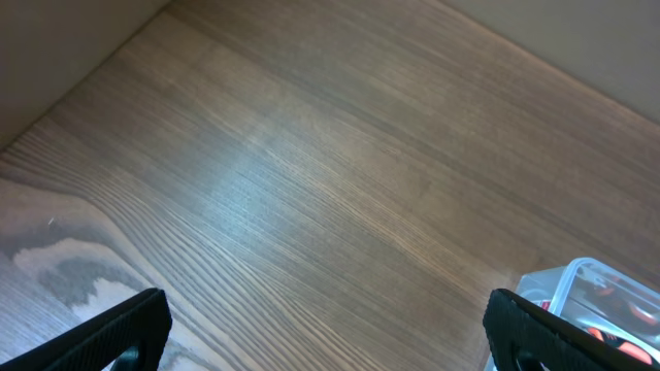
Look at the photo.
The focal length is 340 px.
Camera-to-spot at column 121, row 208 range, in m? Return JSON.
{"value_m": 0.404}
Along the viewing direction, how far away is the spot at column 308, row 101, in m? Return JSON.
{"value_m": 0.466}
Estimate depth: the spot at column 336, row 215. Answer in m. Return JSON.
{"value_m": 0.419}
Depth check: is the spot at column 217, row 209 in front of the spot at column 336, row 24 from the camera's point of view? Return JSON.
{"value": true}
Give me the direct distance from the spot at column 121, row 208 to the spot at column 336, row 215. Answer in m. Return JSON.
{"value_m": 0.263}
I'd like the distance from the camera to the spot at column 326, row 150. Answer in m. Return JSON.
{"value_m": 0.445}
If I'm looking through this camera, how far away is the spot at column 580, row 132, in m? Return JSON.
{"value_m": 0.479}
